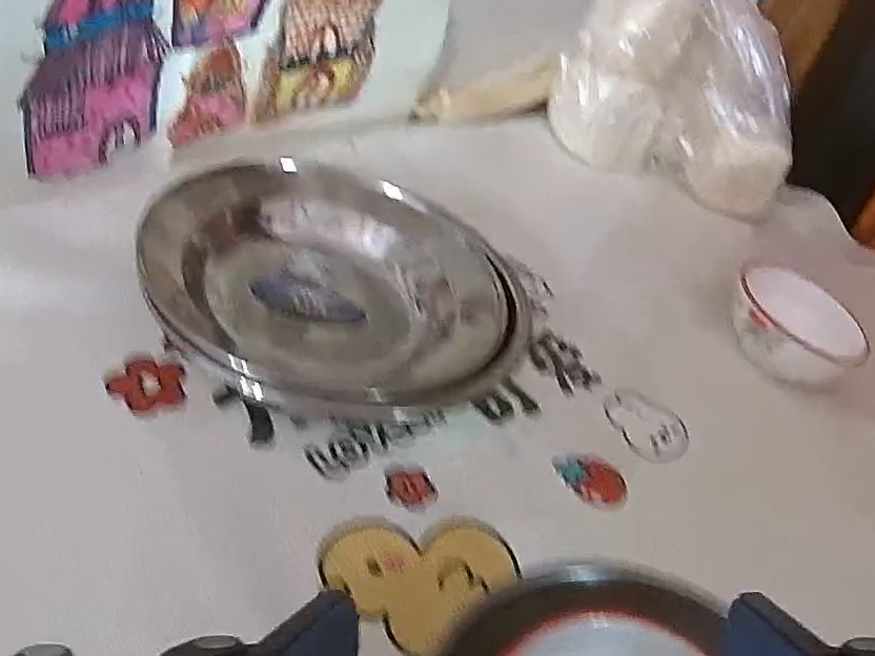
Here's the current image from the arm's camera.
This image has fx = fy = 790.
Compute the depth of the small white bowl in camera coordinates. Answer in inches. 18.1 inches
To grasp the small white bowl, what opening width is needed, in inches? 3.1 inches
